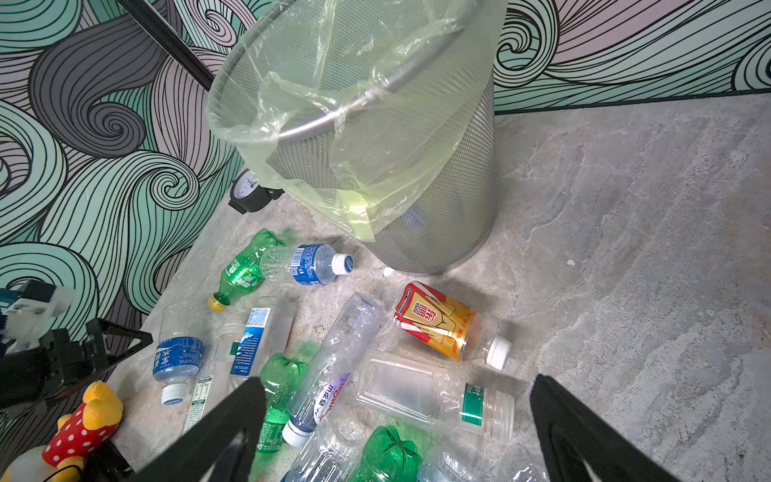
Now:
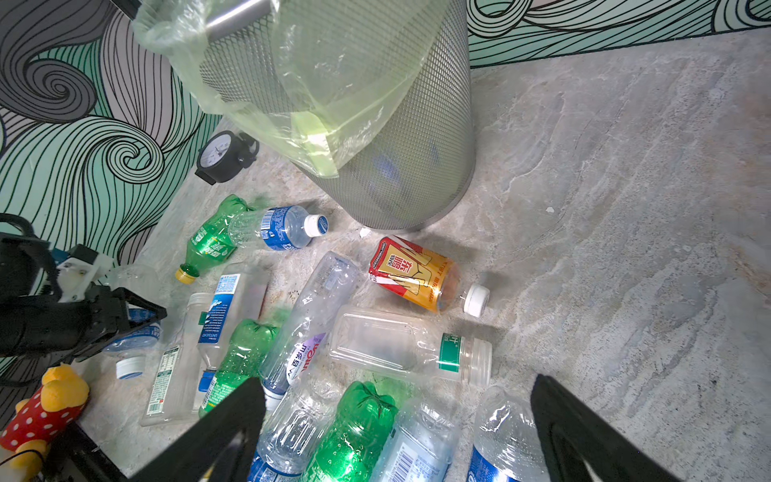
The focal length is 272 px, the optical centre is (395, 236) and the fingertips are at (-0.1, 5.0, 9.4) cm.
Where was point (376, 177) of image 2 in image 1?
[404, 231]
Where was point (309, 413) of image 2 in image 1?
[336, 456]
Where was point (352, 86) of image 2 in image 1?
[394, 171]
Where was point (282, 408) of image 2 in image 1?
[310, 448]
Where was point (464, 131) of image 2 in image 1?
[488, 187]
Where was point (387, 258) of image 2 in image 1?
[412, 305]
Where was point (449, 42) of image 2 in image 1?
[479, 120]
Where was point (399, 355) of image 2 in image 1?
[423, 405]
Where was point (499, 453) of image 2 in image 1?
out of view
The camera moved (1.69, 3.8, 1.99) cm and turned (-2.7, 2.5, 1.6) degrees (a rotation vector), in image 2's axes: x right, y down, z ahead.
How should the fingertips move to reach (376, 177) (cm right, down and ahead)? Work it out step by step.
In image 1: (404, 231)
Lens distortion: small
Corrected for the turn = (404, 231) rotated by (2.7, -2.5, -1.6) degrees = (392, 218)
Shift in y = 218 - 177 = 41 px
Pixels from centre = 218 - 236 = -18 px
Depth = (focal length · move down - pixels from centre · move ahead) / shift = (272 · 3.8 - (-18) · 1.99) / 41 = (1033.6 - (-35.82)) / 41 = 1069.42 / 41 = 26.1 cm
Right of the camera ≈ -1.9 cm
Down from the camera ≈ -5.3 cm
From the fingertips = (right, down, depth) - fingertips = (-1.9, -5.3, 26.1) - (-0.1, 5.0, 9.4) = (-1.8, -10.3, 16.7) cm
Between the fingers? no
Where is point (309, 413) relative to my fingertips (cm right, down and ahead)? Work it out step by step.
In image 1: (336, 456)
Lens distortion: small, but non-square pixels can throw off triangulation
Depth by eye ≈ 27.2 cm
Right of the camera ≈ -8.6 cm
Down from the camera ≈ 16.7 cm
From the fingertips = (right, down, depth) - fingertips = (-8.6, 16.7, 27.2) - (-0.1, 5.0, 9.4) = (-8.5, 11.7, 17.8) cm
Between the fingers? no
